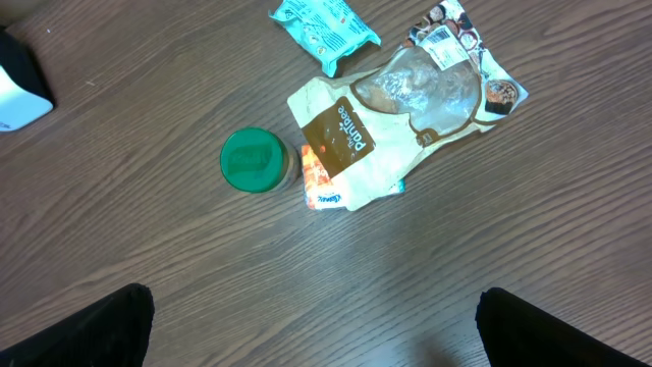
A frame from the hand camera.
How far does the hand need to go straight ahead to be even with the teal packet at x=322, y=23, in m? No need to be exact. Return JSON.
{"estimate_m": 0.35}

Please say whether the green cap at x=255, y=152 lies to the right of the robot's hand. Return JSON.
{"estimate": false}

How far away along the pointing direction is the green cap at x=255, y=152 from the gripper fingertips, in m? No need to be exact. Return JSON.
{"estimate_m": 0.24}

